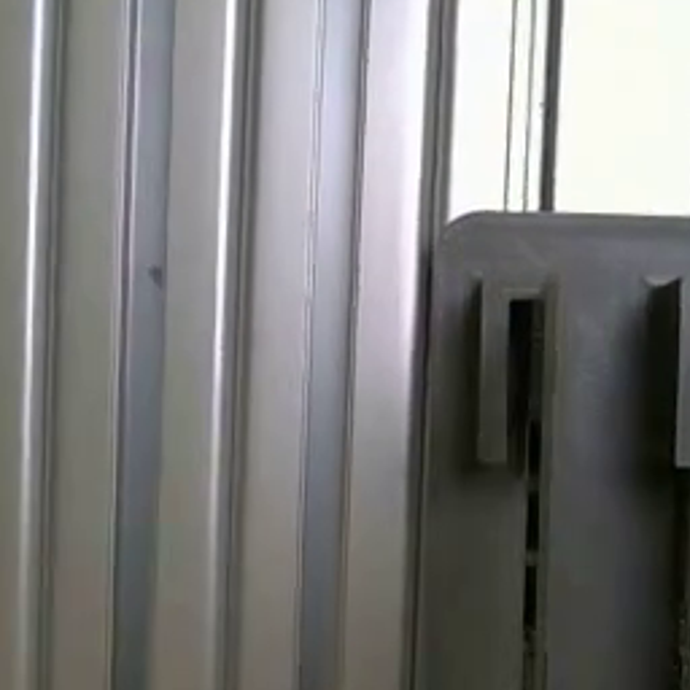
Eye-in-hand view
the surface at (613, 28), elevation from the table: 0 millimeters
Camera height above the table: 223 millimeters
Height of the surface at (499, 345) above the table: 27 millimeters
